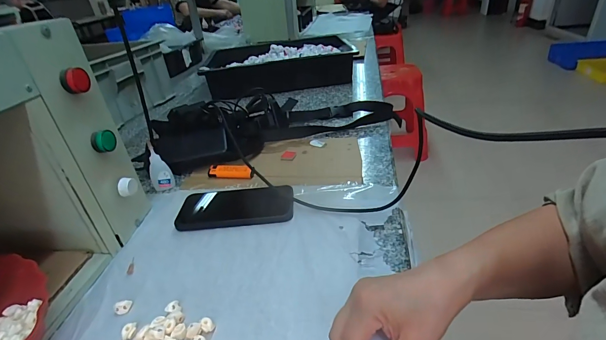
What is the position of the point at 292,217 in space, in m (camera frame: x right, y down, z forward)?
(-0.014, 0.064, 0.447)

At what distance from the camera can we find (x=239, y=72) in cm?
89.2

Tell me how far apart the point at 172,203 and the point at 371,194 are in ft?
1.028

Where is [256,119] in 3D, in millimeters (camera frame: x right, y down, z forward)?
(-97, -106, 687)

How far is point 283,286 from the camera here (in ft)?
1.175

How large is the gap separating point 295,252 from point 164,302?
6.08 inches

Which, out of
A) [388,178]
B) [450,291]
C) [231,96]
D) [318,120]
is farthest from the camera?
[231,96]

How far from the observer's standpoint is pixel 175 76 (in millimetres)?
1289

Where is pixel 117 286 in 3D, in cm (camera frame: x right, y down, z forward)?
(-21.6, 13.5, 38.2)

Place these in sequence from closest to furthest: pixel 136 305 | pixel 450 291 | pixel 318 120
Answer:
pixel 450 291, pixel 136 305, pixel 318 120

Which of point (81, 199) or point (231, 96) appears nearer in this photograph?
point (81, 199)

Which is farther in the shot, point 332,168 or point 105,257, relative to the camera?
point 332,168

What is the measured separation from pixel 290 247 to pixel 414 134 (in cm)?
163.7

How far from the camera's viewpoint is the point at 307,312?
0.330 m

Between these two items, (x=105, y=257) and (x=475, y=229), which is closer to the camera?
(x=105, y=257)

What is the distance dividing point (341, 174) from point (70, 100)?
37.9 centimetres

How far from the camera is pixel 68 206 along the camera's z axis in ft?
1.273

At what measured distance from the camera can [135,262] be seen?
41.3 cm

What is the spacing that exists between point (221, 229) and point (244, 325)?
0.150m

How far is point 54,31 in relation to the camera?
35.6cm

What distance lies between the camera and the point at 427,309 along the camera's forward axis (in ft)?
0.811

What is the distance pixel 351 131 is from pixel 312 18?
164.8 cm

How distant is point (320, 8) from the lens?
2.614m
